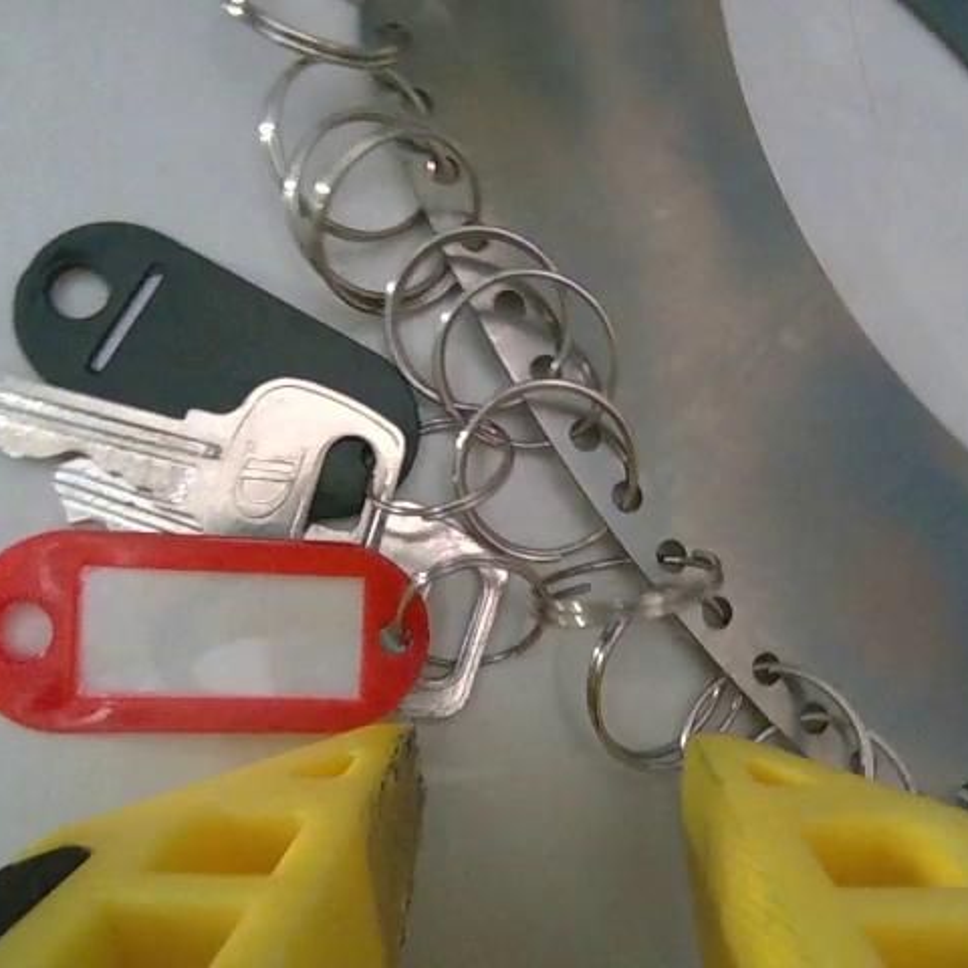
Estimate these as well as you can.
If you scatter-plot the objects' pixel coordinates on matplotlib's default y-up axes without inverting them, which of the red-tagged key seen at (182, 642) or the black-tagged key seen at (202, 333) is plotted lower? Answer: The black-tagged key.
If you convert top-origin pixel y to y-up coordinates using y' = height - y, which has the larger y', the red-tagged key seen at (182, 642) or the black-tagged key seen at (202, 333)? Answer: The black-tagged key.
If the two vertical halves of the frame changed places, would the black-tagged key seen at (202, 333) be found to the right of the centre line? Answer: Yes.
